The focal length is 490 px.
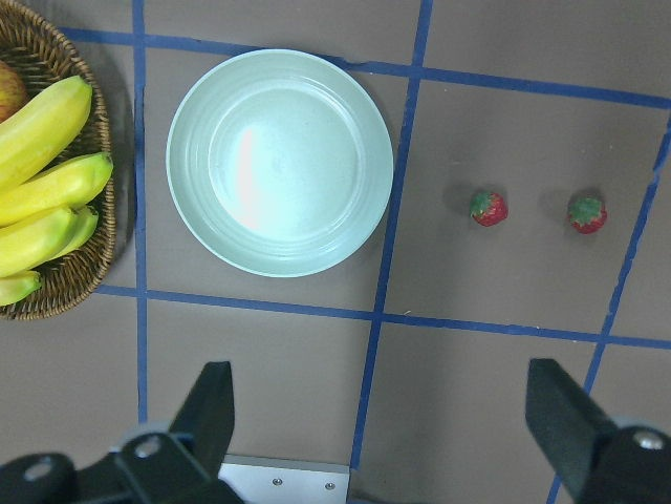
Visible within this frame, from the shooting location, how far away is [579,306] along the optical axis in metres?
0.498

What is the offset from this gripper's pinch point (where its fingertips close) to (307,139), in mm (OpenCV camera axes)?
(-43, -138, 277)

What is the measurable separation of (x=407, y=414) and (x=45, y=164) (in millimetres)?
422

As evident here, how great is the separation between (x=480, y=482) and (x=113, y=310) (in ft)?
1.483

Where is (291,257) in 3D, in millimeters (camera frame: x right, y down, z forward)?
(-49, 6, 461)

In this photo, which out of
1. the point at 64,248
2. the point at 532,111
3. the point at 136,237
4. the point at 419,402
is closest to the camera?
the point at 64,248

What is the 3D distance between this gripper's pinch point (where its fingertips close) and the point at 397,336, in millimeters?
355

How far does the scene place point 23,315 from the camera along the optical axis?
17.94 inches

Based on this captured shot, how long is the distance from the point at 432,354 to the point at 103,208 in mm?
347

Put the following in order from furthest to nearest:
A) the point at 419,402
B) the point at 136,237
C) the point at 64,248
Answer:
the point at 419,402 > the point at 136,237 > the point at 64,248

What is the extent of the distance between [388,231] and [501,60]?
7.04 inches

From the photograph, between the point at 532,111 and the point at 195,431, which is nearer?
the point at 195,431

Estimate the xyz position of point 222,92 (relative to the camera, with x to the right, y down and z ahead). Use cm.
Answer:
(-10.2, -13.3, 41.4)

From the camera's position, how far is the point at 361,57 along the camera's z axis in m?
0.419

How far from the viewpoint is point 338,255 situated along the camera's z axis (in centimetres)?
45.5

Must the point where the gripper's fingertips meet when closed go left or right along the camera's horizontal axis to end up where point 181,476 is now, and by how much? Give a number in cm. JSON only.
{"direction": "left", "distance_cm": 4.0}

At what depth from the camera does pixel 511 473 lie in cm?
56.9

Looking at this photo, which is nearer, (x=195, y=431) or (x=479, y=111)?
(x=195, y=431)

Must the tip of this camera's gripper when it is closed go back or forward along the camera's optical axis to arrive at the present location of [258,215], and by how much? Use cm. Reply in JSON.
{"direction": "forward", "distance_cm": 29.7}

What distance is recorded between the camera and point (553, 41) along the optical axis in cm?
41.5

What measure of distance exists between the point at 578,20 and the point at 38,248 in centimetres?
47.8

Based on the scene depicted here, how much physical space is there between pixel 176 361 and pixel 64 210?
0.201 metres

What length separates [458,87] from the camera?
42.7cm

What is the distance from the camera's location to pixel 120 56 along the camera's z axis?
41.8 centimetres

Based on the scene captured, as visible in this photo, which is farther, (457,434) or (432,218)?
(457,434)

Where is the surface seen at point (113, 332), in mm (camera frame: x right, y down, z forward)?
(-236, 84, 504)

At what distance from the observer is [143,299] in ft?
1.615
